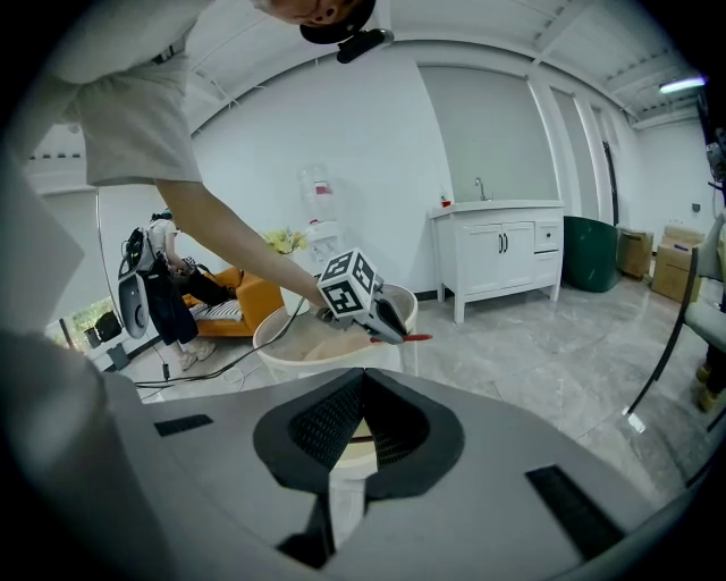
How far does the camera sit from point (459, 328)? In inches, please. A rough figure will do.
Depth: 42 inches.

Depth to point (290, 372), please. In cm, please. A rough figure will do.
Around 37 centimetres.

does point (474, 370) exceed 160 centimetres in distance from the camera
Nope

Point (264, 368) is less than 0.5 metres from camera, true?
Nope

